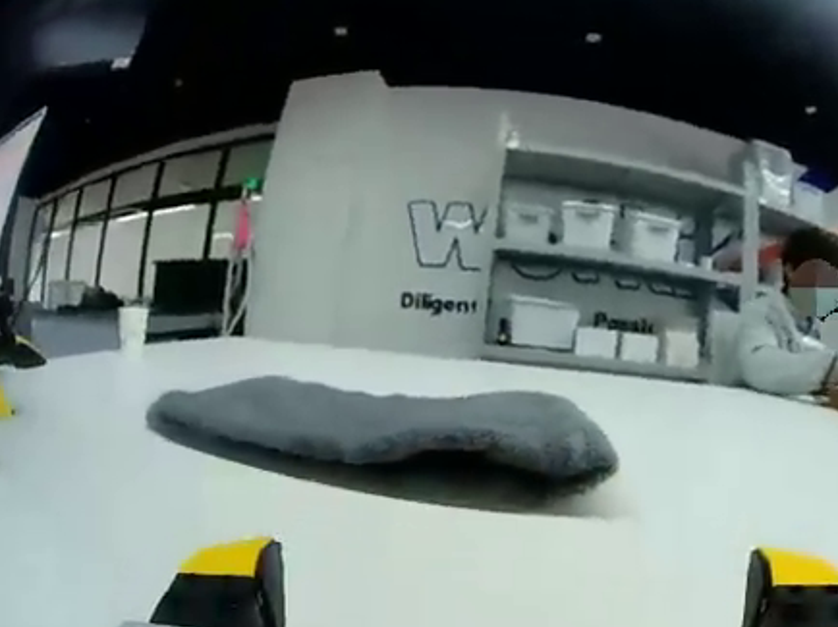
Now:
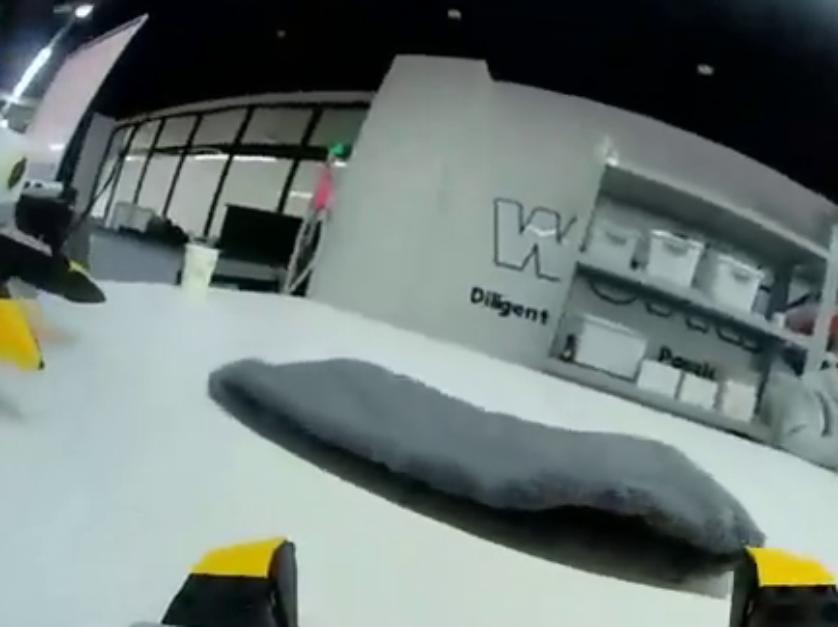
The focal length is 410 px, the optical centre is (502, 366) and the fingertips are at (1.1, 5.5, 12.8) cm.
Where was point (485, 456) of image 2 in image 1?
[360, 428]
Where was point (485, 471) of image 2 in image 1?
[352, 438]
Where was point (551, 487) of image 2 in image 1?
[402, 440]
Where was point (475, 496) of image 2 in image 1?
[343, 459]
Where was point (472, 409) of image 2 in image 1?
[367, 397]
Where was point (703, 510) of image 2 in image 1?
[547, 437]
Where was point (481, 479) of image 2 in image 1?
[346, 444]
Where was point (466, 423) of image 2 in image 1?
[357, 408]
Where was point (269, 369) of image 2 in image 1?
[190, 396]
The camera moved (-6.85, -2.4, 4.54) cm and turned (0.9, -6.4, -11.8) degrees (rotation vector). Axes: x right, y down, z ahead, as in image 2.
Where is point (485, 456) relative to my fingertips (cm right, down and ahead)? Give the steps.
Same point in image 1: (360, 428)
Lens distortion: too large to triangulate
Depth by eye ≈ 24.1 cm
Right of the camera = (x - centre x) · depth / focal length = (485 - 502) · 24.1 / 410 = -1.0 cm
Down from the camera = (y - centre y) · depth / focal length = (456 - 366) · 24.1 / 410 = 5.3 cm
From the fingertips = (right, down, depth) - fingertips = (-1.0, 5.3, 24.1) - (1.1, 5.5, 12.8) = (-2.1, -0.2, 11.3) cm
Between the fingers? no
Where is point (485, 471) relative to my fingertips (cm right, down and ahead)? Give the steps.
Same point in image 1: (352, 438)
Lens distortion: too large to triangulate
Depth by eye ≈ 21.6 cm
Right of the camera ≈ -0.9 cm
Down from the camera ≈ 5.7 cm
From the fingertips = (right, down, depth) - fingertips = (-0.9, 5.7, 21.6) - (1.1, 5.5, 12.8) = (-2.0, 0.2, 8.8) cm
Between the fingers? no
